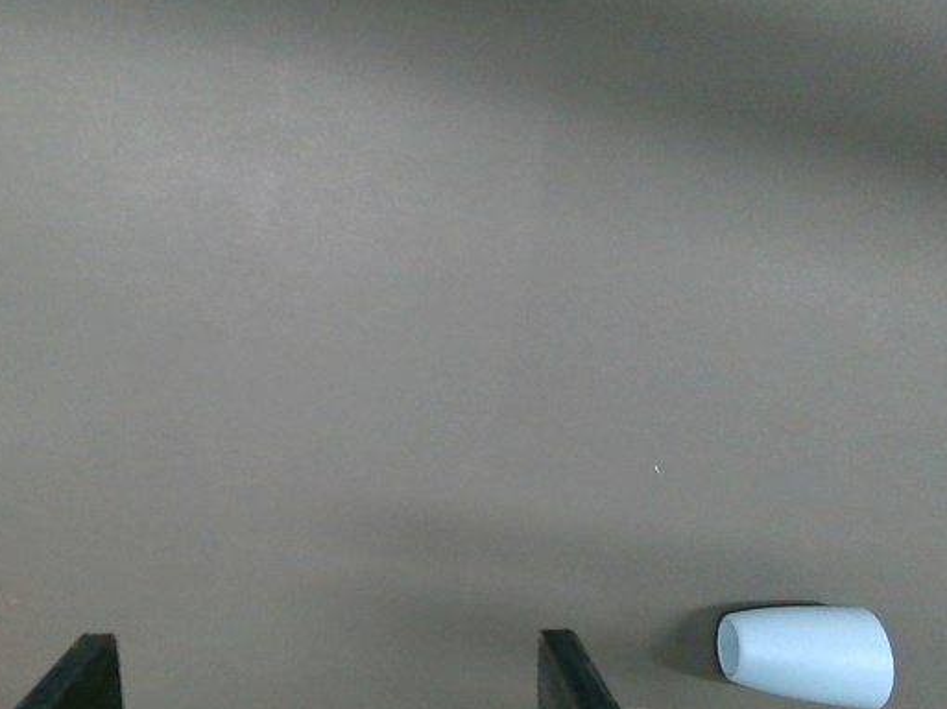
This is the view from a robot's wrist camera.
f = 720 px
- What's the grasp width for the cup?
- 7.3 centimetres.
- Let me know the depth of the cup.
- 56.1 centimetres.
